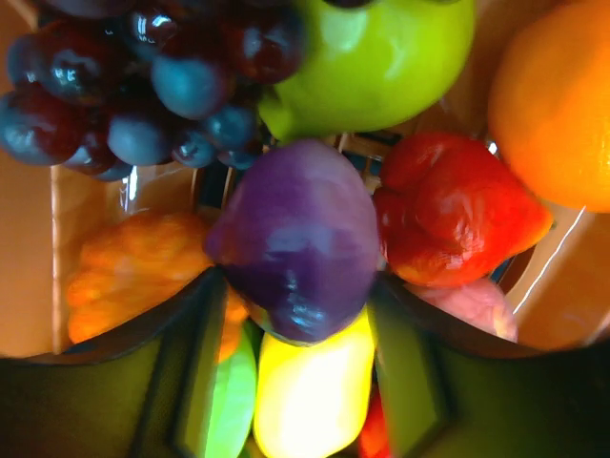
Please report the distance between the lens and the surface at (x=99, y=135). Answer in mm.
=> about 111 mm
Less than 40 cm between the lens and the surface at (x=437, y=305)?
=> yes
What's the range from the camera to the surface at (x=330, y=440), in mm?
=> about 193 mm
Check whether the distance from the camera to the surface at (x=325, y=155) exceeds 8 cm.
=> yes
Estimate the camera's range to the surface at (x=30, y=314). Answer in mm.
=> about 165 mm
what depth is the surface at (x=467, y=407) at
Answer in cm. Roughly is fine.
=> about 7 cm
